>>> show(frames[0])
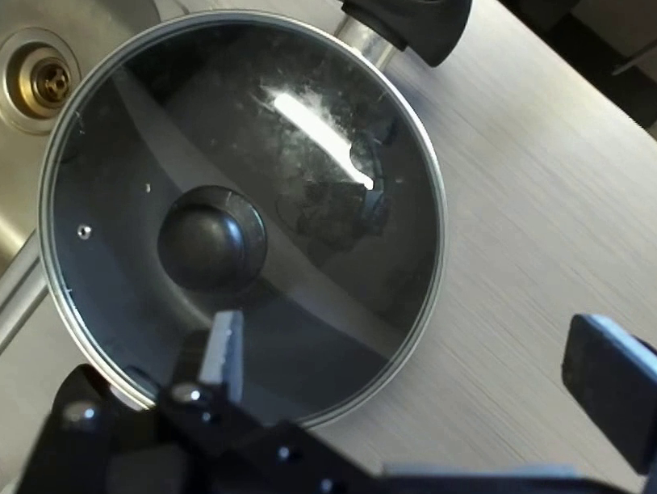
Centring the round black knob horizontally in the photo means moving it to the right.
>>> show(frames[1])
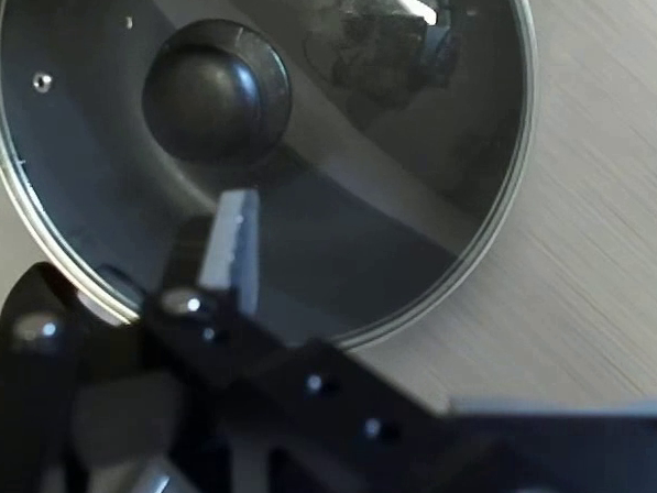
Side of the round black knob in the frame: left.
